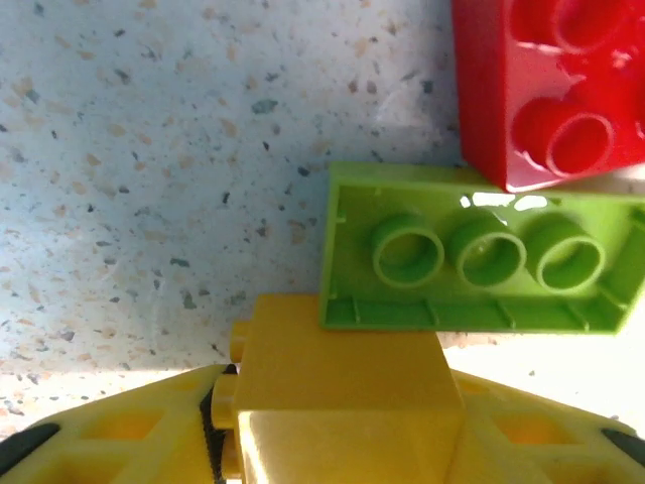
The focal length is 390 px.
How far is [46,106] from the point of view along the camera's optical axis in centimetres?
6.9

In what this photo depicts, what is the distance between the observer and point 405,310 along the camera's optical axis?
79 millimetres

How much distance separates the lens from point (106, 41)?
0.064 m

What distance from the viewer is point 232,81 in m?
0.068

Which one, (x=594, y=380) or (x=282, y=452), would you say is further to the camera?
(x=594, y=380)

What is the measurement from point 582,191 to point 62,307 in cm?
10.9

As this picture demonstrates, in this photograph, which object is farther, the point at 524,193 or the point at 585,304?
the point at 585,304

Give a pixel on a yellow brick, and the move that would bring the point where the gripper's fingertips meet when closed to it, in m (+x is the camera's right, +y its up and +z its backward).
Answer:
[343,368], offset (0.002, 0.012, 0.024)

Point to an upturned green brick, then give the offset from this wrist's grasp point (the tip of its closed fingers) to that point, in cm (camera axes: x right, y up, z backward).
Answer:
(484, 257), offset (3.0, 3.1, 1.7)

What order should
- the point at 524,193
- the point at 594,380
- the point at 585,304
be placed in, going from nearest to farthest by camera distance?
the point at 524,193
the point at 585,304
the point at 594,380

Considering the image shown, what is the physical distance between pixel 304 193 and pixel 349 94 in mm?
20

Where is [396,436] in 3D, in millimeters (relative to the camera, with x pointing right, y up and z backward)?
(12, -32, -64)

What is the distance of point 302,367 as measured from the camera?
69mm

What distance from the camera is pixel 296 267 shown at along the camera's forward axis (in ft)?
0.285

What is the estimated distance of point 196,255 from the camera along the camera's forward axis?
0.084m

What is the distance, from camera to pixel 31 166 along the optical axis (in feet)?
0.242

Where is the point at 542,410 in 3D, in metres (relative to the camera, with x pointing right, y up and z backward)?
(0.039, -0.030, -0.068)

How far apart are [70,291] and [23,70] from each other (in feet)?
0.152

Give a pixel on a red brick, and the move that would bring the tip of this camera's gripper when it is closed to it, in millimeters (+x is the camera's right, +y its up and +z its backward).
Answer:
(549,91), offset (30, 55, 39)

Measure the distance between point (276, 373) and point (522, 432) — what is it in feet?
0.150
